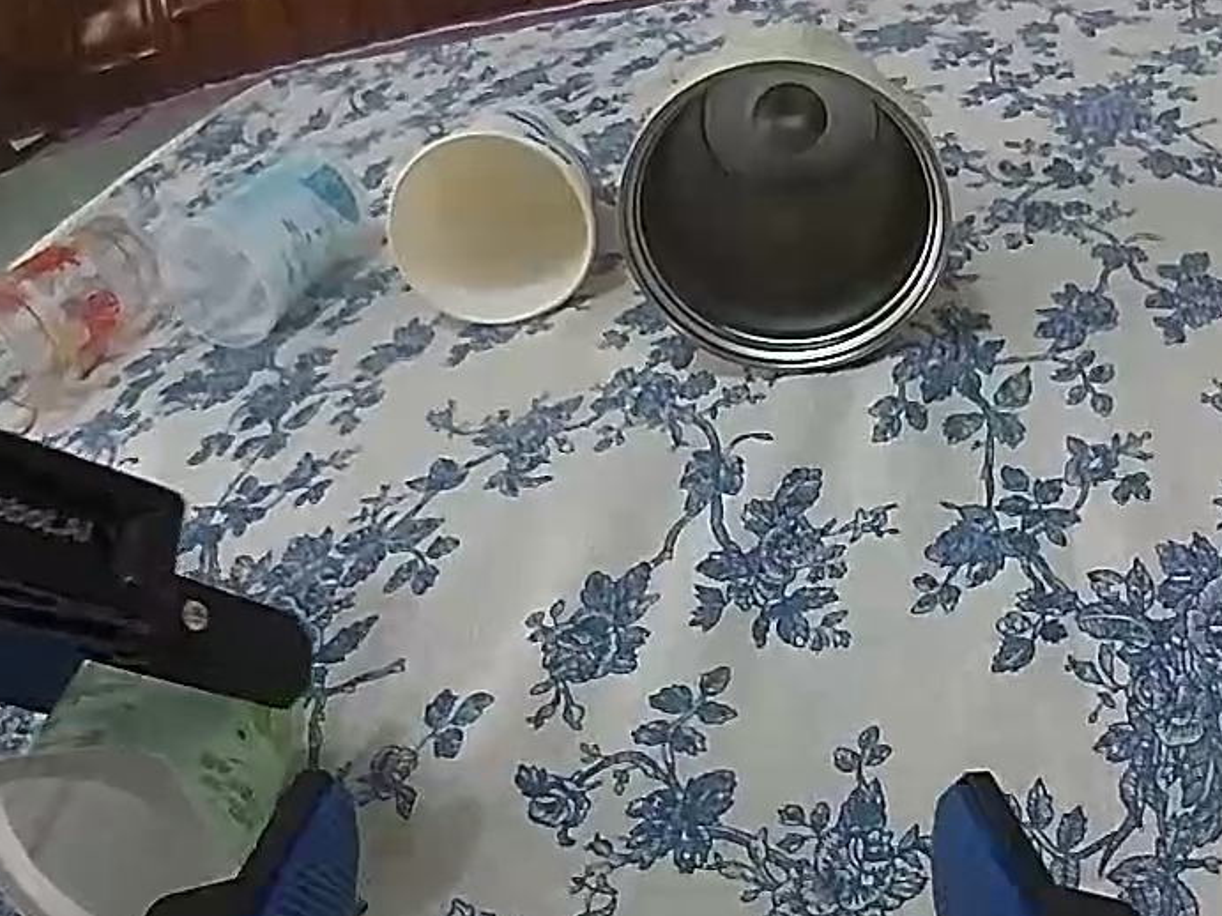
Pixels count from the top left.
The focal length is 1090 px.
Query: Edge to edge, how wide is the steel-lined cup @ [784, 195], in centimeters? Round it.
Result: 9 centimeters
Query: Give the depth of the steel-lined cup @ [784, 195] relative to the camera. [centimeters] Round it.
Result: 32 centimeters
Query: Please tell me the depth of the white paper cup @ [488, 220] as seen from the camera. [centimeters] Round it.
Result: 36 centimeters
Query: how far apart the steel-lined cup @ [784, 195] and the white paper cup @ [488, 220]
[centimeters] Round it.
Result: 11 centimeters
